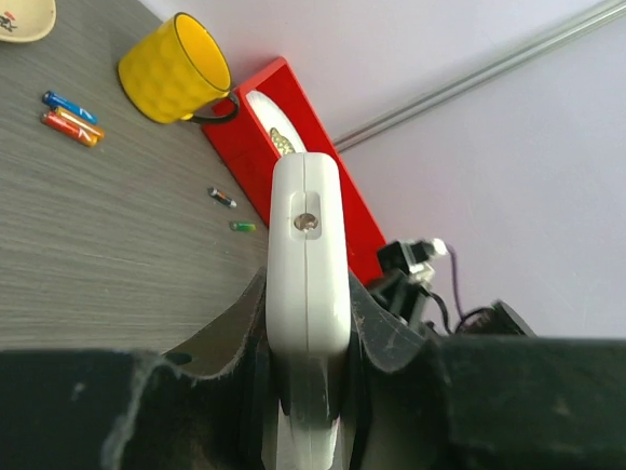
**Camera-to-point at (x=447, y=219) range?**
That's 84.9 cm.

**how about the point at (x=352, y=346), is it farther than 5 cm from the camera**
Yes.

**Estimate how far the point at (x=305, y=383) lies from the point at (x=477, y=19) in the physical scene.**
About 84.1 cm apart.

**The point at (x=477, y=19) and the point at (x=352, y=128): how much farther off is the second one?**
21.5 cm more distance.

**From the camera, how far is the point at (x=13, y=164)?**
29.3 cm, roughly.

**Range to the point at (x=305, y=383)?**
9.4 cm or so.

